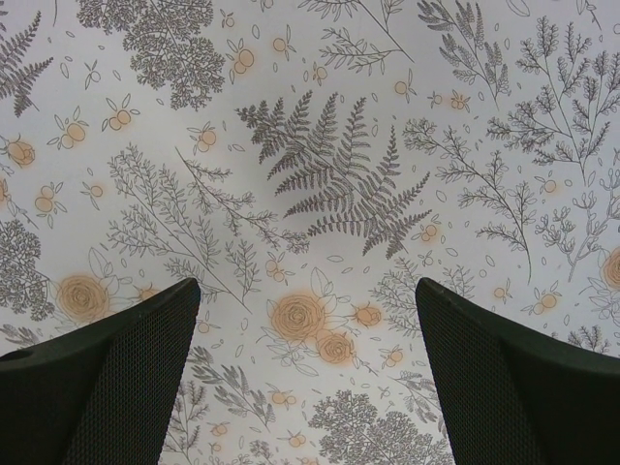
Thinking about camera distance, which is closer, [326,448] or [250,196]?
[250,196]

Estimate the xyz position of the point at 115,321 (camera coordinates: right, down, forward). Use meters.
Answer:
(-0.050, 0.022, 0.097)

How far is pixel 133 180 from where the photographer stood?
27.7cm

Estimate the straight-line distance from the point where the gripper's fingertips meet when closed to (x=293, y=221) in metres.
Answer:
0.141

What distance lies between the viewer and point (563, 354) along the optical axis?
76mm

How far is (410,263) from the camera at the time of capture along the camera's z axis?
0.296 metres

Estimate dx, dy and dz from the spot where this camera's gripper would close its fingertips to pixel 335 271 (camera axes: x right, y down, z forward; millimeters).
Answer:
(21, 8, 148)

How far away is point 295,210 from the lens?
11.20 inches

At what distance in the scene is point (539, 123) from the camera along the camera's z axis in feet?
0.887

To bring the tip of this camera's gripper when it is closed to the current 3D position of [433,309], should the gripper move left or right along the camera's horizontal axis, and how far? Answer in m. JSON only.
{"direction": "right", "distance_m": 0.043}

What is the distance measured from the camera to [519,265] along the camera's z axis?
0.297m

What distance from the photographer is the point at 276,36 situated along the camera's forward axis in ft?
0.834

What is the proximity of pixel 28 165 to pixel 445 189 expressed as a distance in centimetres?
30.5

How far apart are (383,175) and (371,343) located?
13.7cm

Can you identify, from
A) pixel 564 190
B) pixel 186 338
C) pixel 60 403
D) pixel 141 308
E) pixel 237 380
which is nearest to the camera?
pixel 60 403

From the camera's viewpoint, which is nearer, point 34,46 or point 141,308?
point 141,308

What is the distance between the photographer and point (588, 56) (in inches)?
10.22

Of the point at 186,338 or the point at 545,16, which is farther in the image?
the point at 545,16

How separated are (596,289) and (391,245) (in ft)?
0.564

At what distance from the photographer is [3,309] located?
301 millimetres

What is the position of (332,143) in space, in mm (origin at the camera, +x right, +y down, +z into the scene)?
(16, -67, 273)

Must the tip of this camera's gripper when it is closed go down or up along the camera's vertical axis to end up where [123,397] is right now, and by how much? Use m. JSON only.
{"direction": "down", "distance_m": 0.019}

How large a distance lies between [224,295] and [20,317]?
0.167 m

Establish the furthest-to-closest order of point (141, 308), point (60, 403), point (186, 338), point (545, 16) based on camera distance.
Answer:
point (545, 16), point (186, 338), point (141, 308), point (60, 403)

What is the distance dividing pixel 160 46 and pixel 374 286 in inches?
9.08

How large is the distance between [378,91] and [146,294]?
0.233 m

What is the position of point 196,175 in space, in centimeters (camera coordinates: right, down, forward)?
(-8.3, -4.4, 27.7)
